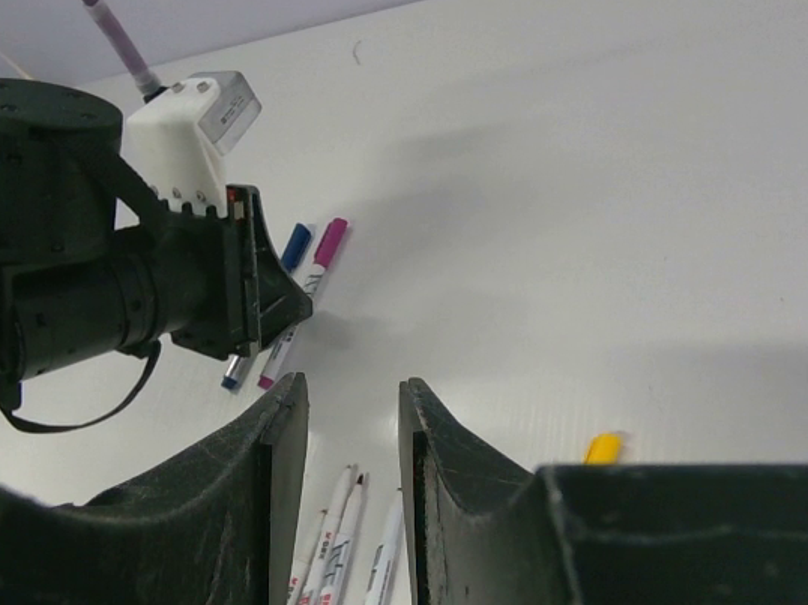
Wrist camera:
Suppose a radar at the camera lens pinged once. Would the echo off the yellow cap seen at x=607, y=446 arrive before the echo off the magenta cap seen at x=337, y=228?
A. yes B. no
-> A
If the image were flipped left-to-right, on which side of the magenta cap seen at x=337, y=228 would the yellow cap seen at x=607, y=446 be, right or left?
A. left B. right
-> A
An arrow drawn on the photo from the yellow cap seen at x=607, y=446 to the magenta cap seen at x=337, y=228 points which way horizontally, right or left?
A. right B. left
-> B
Cropping in from just one edge, from which edge, bottom or top, would the magenta cap seen at x=337, y=228 survive longer than the yellow cap seen at x=607, y=446?
A. bottom B. top
-> A
